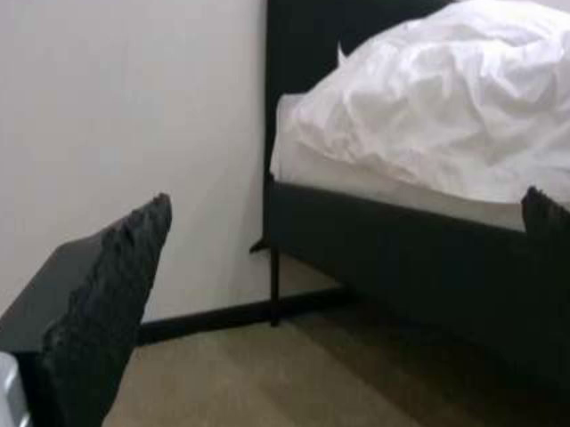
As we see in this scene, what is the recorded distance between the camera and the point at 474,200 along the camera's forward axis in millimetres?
621

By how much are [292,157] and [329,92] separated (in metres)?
0.195

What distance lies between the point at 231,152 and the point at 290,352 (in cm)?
46.2

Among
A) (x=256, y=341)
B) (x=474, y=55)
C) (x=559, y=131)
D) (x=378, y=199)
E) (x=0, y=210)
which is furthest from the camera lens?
(x=256, y=341)

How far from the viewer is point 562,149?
0.518 m

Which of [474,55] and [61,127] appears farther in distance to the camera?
[61,127]

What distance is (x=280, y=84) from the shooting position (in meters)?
1.288

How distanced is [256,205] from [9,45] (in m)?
0.672

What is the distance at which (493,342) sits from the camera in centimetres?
63.9

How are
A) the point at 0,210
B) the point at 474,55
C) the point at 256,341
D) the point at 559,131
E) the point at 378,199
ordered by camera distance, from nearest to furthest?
the point at 559,131
the point at 474,55
the point at 378,199
the point at 0,210
the point at 256,341

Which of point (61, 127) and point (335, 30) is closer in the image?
point (61, 127)

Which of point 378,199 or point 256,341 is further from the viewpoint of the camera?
point 256,341

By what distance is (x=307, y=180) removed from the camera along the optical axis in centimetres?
107.8

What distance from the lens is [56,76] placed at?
1047 mm

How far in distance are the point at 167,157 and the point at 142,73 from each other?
17.4cm

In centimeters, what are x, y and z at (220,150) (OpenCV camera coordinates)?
(-18.0, -13.6, 125.3)

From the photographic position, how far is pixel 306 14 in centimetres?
128.1

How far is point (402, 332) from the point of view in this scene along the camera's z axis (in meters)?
1.267

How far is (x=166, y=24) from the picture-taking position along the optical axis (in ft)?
3.775

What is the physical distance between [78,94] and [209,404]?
0.637 metres

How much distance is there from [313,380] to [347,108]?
0.487 meters

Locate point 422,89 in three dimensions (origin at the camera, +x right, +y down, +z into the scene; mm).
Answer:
(244, -164, 740)

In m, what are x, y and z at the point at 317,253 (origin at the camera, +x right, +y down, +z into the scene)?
(0.085, 0.074, 1.073)
